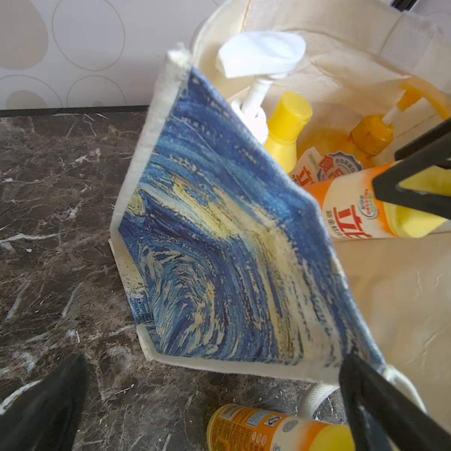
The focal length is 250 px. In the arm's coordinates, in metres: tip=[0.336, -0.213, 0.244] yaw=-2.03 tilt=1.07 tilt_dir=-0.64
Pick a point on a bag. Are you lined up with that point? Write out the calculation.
Bag: pixel (192, 205)
Where the gripper would land if lowered straight down: (151, 388)
Gap right in the image ≈ -0.007 m (measured in the arm's xy plane; from this camera angle, the point appears right of the landing spot)
Gap up in the image ≈ 0.082 m
Image right, in the arm's axes = (cos(yaw), sin(yaw)) = (cos(-2.03), sin(-2.03)) = (-0.443, -0.896)
Image up, in the arm's axes = (-sin(yaw), cos(yaw)) = (0.896, -0.443)
Move = gap right * image right + gap up * image up = -0.007 * (-0.443, -0.896) + 0.082 * (0.896, -0.443) = (0.077, -0.030) m
Goal = tip + move = (0.336, -0.213) + (0.077, -0.030) = (0.413, -0.243) m
Length of the move = sqrt(0.077^2 + (-0.030)^2) = 0.083 m
Lined up (within 0.02 m)? 0.083 >= 0.02, so no
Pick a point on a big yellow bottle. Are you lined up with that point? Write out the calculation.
Big yellow bottle: pixel (242, 428)
Where the gripper would land if lowered straight down: (151, 388)
Gap right in the image ≈ 0.068 m
Gap up in the image ≈ -0.029 m
Image right, in the arm's axes = (cos(yaw), sin(yaw)) = (cos(-2.03), sin(-2.03)) = (-0.443, -0.896)
Image up, in the arm's axes = (-sin(yaw), cos(yaw)) = (0.896, -0.443)
Move = gap right * image right + gap up * image up = 0.068 * (-0.443, -0.896) + (-0.029) * (0.896, -0.443) = (-0.056, -0.048) m
Goal = tip + move = (0.336, -0.213) + (-0.056, -0.048) = (0.280, -0.261) m
Length of the move = sqrt((-0.056)^2 + (-0.048)^2) = 0.074 m
Lined up (within 0.02 m)? 0.074 >= 0.02, so no
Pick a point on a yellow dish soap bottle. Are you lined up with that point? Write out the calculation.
Yellow dish soap bottle: pixel (333, 154)
Where the gripper would land if lowered straight down: (151, 388)
Gap right in the image ≈ 0.142 m
Gap up in the image ≈ 0.189 m
Image right, in the arm's axes = (cos(yaw), sin(yaw)) = (cos(-2.03), sin(-2.03)) = (-0.443, -0.896)
Image up, in the arm's axes = (-sin(yaw), cos(yaw)) = (0.896, -0.443)
Move = gap right * image right + gap up * image up = 0.142 * (-0.443, -0.896) + 0.189 * (0.896, -0.443) = (0.106, -0.211) m
Goal = tip + move = (0.336, -0.213) + (0.106, -0.211) = (0.442, -0.424) m
Length of the move = sqrt(0.106^2 + (-0.211)^2) = 0.236 m
Lined up (within 0.02 m)? 0.236 >= 0.02, so no
